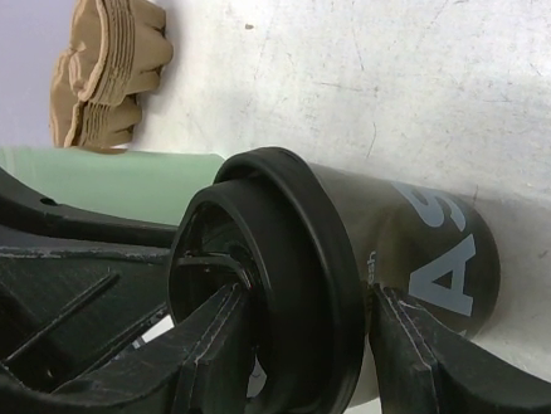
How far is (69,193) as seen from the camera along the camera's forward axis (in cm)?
31.9

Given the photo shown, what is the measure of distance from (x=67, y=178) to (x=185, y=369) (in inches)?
10.52

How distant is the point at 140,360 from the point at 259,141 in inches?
10.36

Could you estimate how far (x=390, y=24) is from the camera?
23.6cm

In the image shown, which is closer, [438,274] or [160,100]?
[438,274]

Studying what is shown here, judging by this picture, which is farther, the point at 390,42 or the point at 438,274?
the point at 390,42

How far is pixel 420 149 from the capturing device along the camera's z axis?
0.220 meters

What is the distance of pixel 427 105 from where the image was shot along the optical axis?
217 mm

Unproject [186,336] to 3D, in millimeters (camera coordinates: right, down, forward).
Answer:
(-18, 27, 104)

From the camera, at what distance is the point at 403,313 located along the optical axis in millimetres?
117

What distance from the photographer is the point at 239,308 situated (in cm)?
12.7

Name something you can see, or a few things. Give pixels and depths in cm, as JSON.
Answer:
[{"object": "pale green paper cup", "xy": [107, 184], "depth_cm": 33.3}, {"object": "small round black paper cup", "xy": [440, 251], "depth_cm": 16.3}]

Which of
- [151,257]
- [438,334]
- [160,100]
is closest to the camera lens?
[438,334]

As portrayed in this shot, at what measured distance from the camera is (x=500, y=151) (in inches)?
7.31

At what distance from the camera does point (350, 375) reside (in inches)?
5.02

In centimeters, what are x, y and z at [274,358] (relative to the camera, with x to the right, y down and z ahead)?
(0.0, 3.9, 12.7)

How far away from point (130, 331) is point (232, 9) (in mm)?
270

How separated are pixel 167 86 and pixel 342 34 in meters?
0.270
